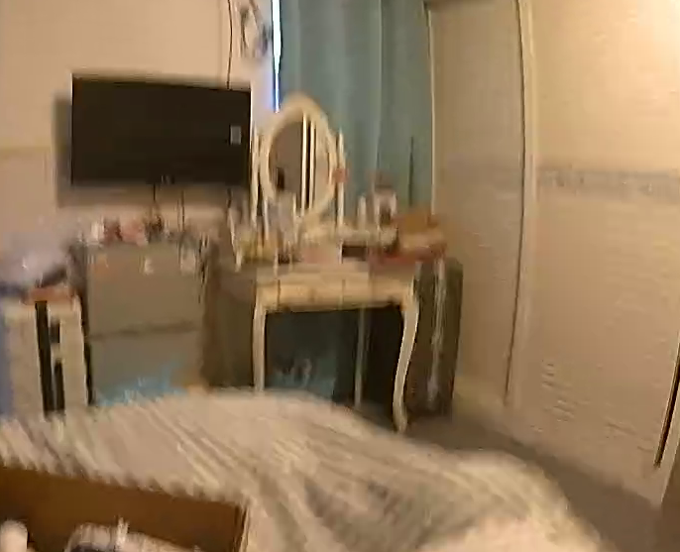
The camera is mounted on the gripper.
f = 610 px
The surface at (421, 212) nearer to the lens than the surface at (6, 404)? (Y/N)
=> N.
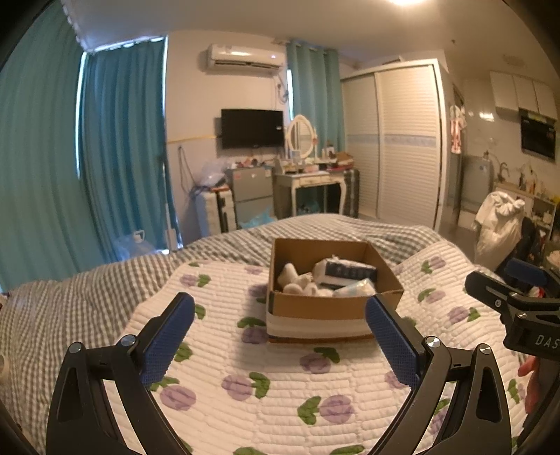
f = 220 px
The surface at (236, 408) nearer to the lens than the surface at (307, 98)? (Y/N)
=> Y.
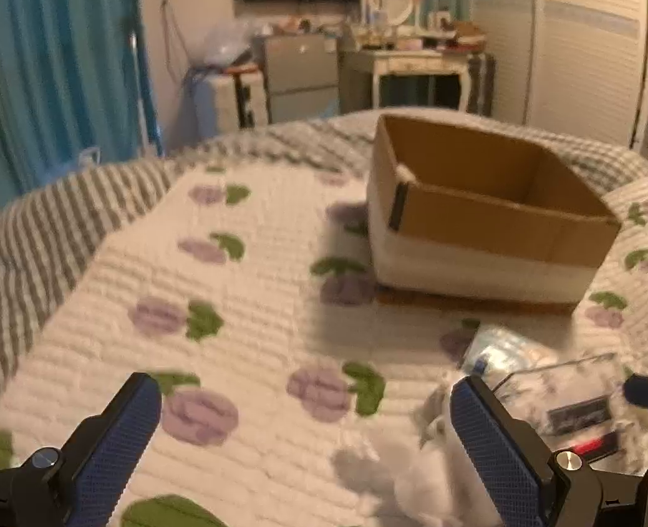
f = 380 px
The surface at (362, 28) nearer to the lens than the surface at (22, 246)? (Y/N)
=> N.
